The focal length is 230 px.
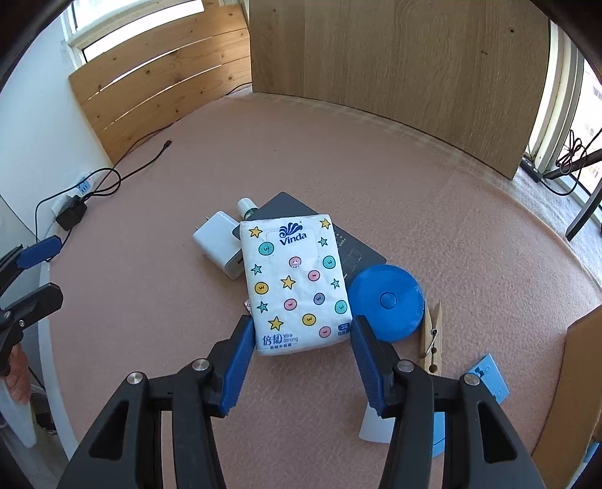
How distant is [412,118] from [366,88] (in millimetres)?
88

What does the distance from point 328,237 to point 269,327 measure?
0.058m

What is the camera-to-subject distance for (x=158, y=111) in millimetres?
379

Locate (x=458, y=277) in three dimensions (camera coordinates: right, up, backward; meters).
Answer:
(0.118, -0.013, -0.147)

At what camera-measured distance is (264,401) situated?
12.2cm

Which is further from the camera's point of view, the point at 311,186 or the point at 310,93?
the point at 310,93

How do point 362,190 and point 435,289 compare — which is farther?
point 362,190

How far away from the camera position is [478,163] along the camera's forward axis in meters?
0.219

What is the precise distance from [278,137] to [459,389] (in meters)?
0.321

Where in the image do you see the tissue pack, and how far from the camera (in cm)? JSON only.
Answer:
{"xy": [295, 288], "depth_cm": 11.6}

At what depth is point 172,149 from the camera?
0.330m

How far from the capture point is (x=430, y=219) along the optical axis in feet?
0.585

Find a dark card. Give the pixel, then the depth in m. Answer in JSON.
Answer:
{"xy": [358, 244], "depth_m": 0.161}

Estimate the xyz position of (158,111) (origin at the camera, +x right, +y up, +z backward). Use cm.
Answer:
(-33.4, 34.8, -38.0)

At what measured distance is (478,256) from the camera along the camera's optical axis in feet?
0.501

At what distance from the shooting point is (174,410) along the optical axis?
52 mm

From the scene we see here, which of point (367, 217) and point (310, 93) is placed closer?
point (367, 217)

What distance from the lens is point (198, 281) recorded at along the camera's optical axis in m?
0.174

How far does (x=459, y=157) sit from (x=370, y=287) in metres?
0.237
